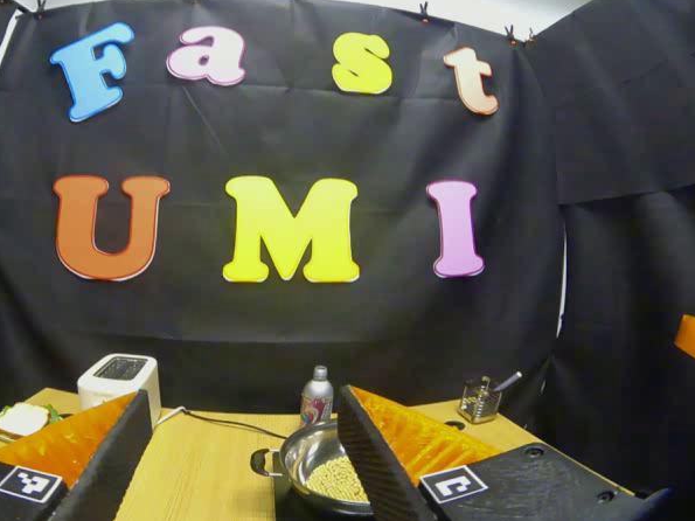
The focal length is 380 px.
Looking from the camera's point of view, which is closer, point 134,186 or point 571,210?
point 134,186

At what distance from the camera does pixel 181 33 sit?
2.550 ft

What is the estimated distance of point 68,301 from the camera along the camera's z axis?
26.40 inches

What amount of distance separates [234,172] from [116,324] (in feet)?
1.607

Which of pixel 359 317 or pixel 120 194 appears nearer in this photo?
pixel 120 194

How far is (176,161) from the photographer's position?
776mm

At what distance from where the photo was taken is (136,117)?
2.428 feet

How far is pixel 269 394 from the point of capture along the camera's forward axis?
820mm

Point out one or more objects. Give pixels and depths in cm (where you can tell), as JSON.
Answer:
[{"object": "pot", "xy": [327, 473], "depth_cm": 47.0}, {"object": "small glass holder", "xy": [479, 400]}, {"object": "can", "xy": [315, 395], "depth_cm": 61.7}]

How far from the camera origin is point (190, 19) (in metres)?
0.786

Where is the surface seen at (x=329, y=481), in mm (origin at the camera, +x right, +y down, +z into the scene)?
(-1, 357, 450)

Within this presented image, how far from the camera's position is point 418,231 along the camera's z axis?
961 millimetres

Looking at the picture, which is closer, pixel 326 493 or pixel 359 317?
pixel 326 493

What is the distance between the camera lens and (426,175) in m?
0.985

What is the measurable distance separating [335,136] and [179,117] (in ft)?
1.308

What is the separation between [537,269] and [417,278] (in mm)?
397

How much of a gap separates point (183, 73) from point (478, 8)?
1297 mm

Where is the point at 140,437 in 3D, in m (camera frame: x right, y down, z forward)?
(-0.071, 0.078, 0.110)
